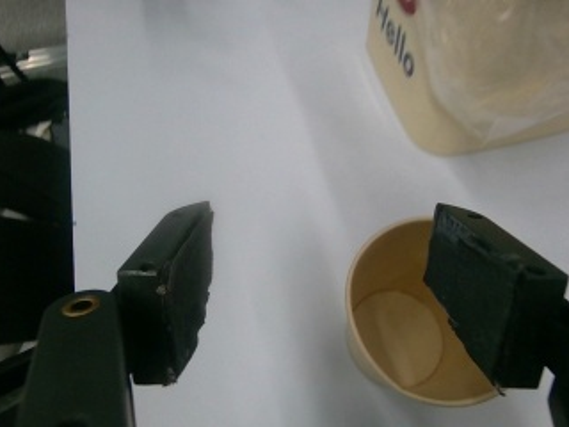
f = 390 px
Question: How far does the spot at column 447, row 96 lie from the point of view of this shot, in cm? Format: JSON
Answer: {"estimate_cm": 21.9}

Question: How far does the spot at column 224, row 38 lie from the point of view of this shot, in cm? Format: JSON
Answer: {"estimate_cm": 34.3}

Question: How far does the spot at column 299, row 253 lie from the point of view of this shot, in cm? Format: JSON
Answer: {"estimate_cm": 24.9}

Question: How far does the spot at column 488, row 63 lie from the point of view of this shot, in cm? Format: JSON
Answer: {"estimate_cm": 18.9}

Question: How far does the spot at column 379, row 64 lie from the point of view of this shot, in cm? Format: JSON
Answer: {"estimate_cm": 30.7}

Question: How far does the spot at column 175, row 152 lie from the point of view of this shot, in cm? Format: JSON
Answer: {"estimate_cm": 28.8}

